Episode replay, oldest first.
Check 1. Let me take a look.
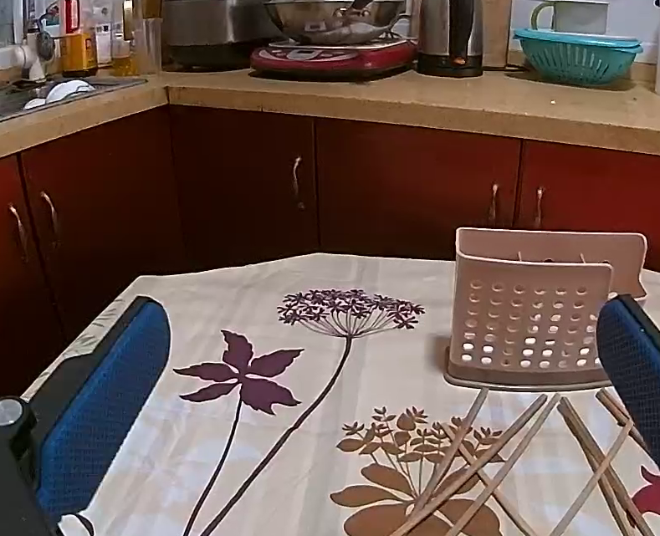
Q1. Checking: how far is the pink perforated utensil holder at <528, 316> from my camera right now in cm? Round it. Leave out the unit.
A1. 43

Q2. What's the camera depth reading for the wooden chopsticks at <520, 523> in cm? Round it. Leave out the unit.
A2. 34

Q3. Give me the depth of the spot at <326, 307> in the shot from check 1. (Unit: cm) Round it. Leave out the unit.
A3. 62

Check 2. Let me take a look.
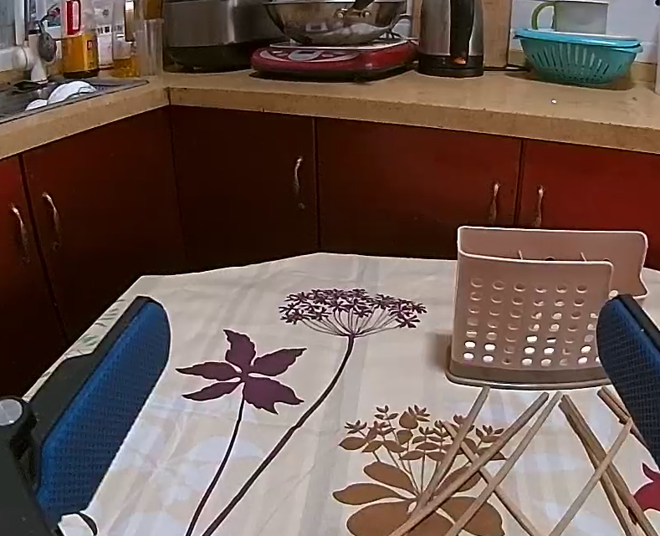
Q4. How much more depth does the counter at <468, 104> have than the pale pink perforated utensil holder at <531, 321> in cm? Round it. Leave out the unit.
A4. 33

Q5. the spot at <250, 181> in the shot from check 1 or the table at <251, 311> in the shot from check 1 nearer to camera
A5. table at <251, 311> in the shot from check 1

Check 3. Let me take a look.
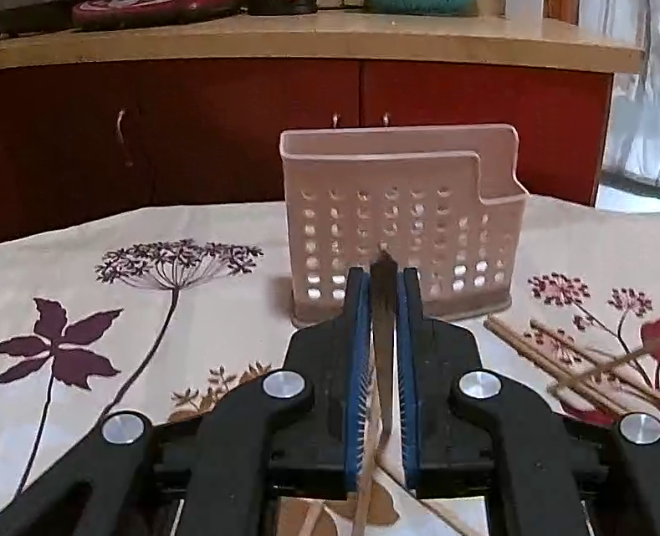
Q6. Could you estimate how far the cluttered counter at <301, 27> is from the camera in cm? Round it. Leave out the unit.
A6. 69

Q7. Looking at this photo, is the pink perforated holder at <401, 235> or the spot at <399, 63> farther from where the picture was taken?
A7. spot at <399, 63>

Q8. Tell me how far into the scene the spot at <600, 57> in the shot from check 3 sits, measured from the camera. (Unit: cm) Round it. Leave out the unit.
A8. 59

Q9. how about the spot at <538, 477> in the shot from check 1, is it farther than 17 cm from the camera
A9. yes

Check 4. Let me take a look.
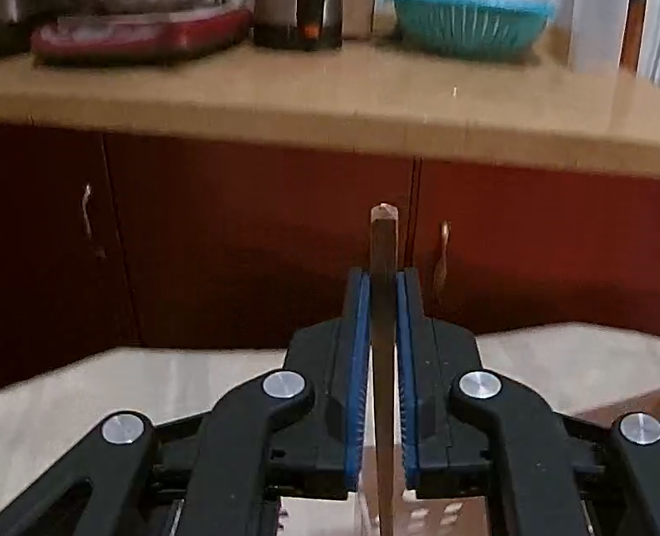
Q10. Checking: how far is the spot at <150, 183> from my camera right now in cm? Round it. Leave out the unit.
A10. 57

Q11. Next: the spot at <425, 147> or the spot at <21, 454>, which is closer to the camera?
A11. spot at <21, 454>

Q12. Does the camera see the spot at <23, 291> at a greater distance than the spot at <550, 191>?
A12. yes

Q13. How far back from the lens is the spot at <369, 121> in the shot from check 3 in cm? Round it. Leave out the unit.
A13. 72

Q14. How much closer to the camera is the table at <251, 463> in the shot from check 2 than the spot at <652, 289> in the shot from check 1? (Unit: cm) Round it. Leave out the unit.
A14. 19

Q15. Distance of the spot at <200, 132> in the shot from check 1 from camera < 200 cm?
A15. yes

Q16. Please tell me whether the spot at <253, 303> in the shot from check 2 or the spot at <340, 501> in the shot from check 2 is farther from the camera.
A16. spot at <253, 303> in the shot from check 2

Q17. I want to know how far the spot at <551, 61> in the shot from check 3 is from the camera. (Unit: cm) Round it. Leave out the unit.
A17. 61

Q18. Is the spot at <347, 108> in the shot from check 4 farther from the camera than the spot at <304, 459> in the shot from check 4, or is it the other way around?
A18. spot at <347, 108> in the shot from check 4

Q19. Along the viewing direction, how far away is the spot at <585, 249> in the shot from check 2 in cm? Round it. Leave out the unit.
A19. 45

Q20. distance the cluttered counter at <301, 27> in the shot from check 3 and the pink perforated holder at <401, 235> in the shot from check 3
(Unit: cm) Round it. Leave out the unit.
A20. 47

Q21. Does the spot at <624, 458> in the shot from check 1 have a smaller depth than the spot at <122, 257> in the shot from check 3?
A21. yes

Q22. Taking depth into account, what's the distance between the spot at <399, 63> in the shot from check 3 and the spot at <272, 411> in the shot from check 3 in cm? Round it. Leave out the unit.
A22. 67

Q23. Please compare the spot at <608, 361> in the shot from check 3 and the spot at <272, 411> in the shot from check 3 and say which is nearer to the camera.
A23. spot at <272, 411> in the shot from check 3

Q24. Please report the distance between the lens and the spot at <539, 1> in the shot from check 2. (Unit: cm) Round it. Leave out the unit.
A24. 106

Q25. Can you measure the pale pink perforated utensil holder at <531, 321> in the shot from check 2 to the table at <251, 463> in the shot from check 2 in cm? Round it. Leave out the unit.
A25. 27

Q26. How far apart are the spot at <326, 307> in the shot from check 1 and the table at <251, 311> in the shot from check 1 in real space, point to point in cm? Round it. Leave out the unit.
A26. 9

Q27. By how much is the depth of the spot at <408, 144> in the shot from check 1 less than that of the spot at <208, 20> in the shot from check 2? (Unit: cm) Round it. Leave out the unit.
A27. 25

